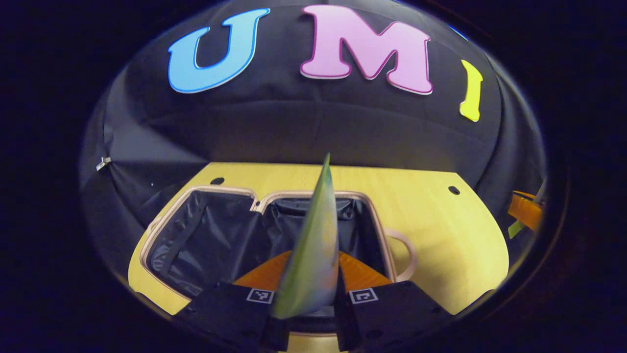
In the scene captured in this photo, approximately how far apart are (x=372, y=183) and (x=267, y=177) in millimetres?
329

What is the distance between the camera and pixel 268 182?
1.519 ft

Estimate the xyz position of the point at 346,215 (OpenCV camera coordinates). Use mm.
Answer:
(71, 90, 325)

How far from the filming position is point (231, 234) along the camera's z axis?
0.840 feet

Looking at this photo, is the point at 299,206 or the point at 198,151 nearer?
the point at 299,206

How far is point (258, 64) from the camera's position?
0.830 feet

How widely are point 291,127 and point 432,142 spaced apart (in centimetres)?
45.2

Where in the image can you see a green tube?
(313,250)

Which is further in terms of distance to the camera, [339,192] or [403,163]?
[403,163]

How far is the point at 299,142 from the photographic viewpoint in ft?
1.473

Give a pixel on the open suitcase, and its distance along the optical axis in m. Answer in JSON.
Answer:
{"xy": [205, 235], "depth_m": 0.247}

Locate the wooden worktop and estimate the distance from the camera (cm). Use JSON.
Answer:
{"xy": [441, 235], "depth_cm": 27.5}

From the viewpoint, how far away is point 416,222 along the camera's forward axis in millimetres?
328

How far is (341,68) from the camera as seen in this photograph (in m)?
0.272

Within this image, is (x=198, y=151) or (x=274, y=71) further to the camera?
(x=198, y=151)

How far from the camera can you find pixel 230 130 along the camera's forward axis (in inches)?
15.96

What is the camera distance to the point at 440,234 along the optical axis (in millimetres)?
280

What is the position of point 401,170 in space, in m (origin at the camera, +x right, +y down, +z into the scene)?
(0.330, -0.034, 0.516)

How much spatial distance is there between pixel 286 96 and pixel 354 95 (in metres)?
0.166

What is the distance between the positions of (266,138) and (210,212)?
0.920 ft
